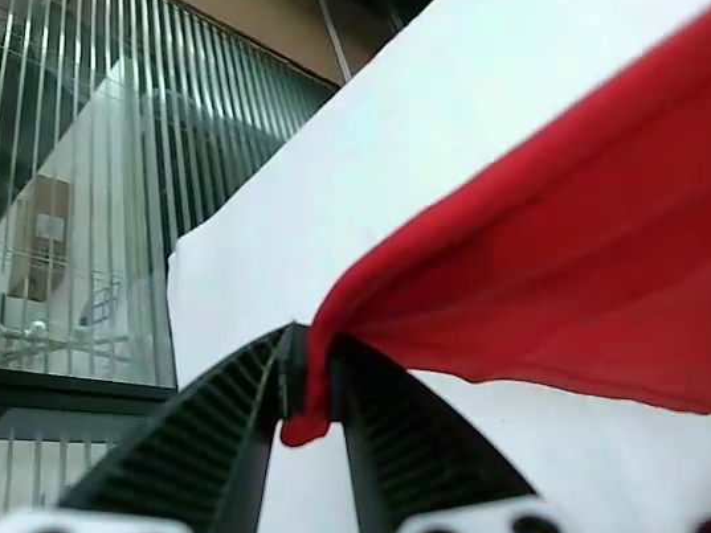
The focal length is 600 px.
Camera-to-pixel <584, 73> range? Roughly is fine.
About 16in
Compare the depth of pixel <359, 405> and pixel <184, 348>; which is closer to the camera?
Pixel <359, 405>
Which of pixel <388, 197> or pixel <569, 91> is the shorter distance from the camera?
Pixel <569, 91>
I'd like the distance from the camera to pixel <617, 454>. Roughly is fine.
About 13in
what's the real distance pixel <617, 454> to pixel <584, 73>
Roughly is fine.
About 10in
